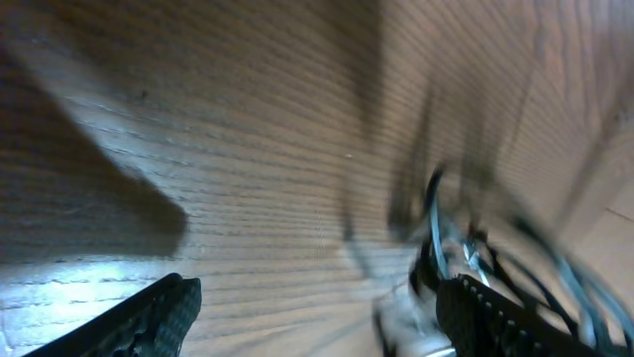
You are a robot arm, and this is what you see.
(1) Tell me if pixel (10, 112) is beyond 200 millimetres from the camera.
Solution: no
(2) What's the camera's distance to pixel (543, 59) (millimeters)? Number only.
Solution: 191
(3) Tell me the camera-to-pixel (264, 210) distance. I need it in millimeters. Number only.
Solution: 117
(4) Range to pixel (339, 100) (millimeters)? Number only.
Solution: 113
